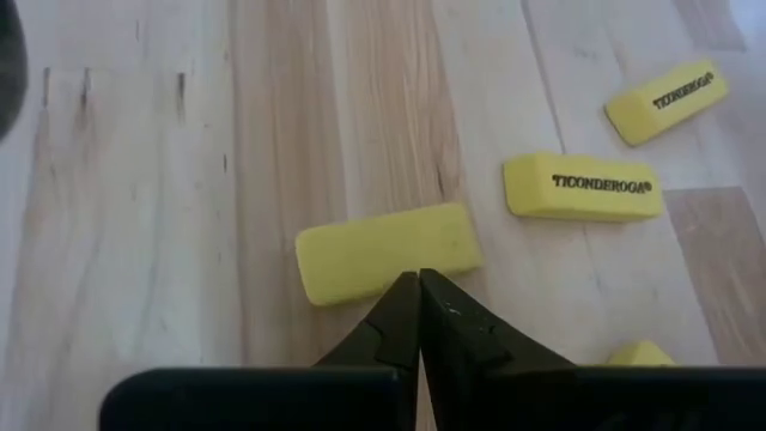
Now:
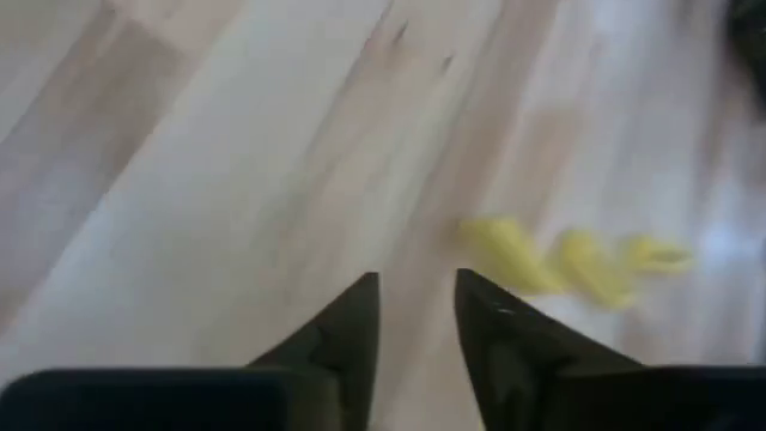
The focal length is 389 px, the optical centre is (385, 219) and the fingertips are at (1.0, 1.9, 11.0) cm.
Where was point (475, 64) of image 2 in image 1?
[226, 60]
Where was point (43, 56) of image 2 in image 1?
out of view
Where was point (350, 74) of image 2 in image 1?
[31, 188]
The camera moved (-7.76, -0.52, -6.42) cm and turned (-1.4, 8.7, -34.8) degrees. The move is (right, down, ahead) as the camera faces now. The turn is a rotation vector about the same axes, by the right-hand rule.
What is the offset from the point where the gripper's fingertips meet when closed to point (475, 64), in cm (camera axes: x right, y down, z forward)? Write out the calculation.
Same point in image 1: (226, 60)
Lens distortion: small
Without the rotation = (226, 60) rotated by (1.4, -8.7, 34.8) degrees = (288, -45)
Shift in x = 288 − 475 = -187 px
Pixels from centre = 288 − 385 = -97 px
Depth = (focal length × move right − pixels from centre × move ahead) / shift = (389 × (-7.76) − (-97) × (-6.42)) / (-187) = (-3018.64 − 622.74) / (-187) = -3641.38 / (-187) = 19.5 cm
Right of the camera = (x − centre x) × depth / focal length = (475 − 385) × 19.5 / 389 = 4.5 cm
Down from the camera = (y − centre y) × depth / focal length = (64 − 219) × 19.5 / 389 = -7.8 cm
Offset = (right, down, depth) − fingertips = (4.5, -7.8, 19.5) − (1.0, 1.9, 11.0) = (3.5, -9.7, 8.5) cm
If I closed now, would that point be between the fingertips? no
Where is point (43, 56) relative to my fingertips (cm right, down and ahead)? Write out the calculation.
Same point in image 1: out of view, so can't triangulate
Depth ≈ 10.8 cm
Right of the camera = (x − centre x) × depth / focal length = (43 − 385) × 10.8 / 389 = -9.5 cm
Down from the camera = (y − centre y) × depth / focal length = (56 − 219) × 10.8 / 389 = -4.5 cm
Offset = (right, down, depth) − fingertips = (-9.5, -4.5, 10.8) − (1.0, 1.9, 11.0) = (-10.5, -6.4, -0.2) cm
If I closed now, would that point be between the fingertips? no
